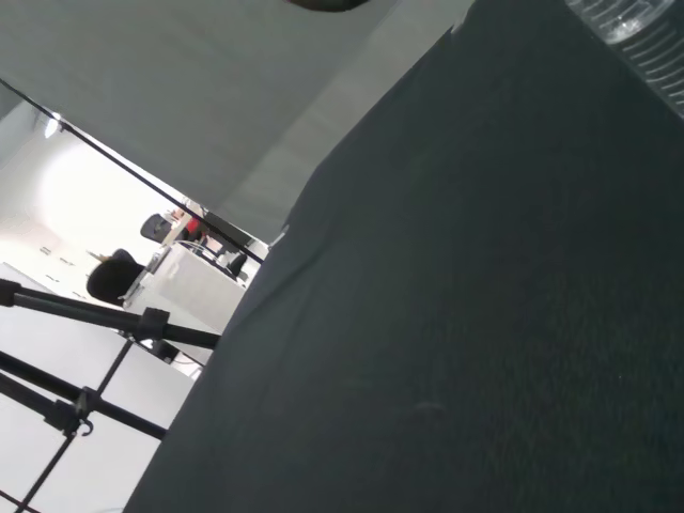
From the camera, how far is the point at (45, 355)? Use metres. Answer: 2.182 m
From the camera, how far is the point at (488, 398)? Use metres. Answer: 0.243 m
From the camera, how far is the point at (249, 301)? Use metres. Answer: 0.772 m
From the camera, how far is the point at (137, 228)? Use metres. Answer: 8.606 m
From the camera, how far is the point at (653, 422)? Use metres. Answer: 0.175 m
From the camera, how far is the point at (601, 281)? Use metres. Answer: 0.230 m
